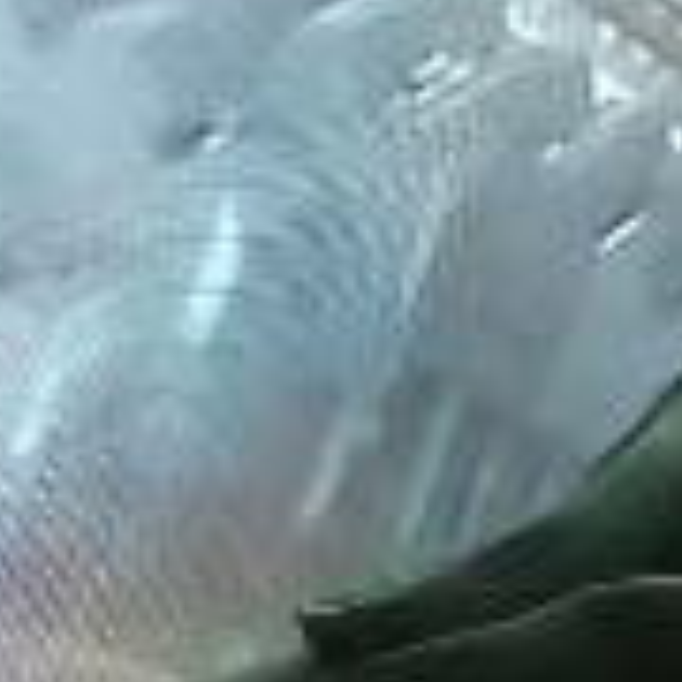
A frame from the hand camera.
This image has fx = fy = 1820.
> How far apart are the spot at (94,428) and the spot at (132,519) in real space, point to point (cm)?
1.0 centimetres.
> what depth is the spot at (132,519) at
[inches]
7.1 inches.
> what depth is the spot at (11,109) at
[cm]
17.3 centimetres.
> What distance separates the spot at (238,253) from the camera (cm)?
18.5 centimetres.
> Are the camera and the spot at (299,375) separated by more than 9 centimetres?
Yes.
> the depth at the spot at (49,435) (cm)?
17.5 centimetres.
